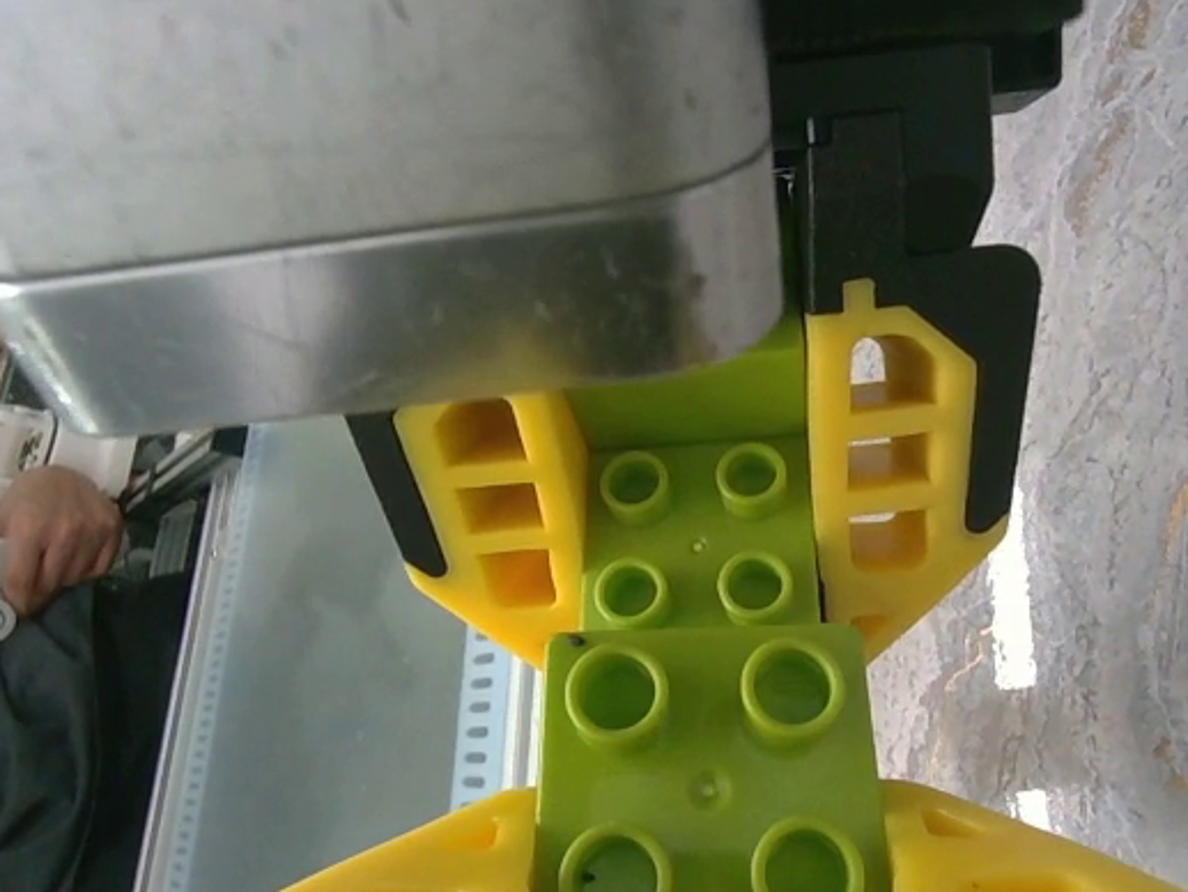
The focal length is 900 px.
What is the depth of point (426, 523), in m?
0.118
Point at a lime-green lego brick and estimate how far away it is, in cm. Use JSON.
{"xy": [662, 766], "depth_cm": 8.2}
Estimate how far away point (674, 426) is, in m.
0.122
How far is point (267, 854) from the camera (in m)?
0.534
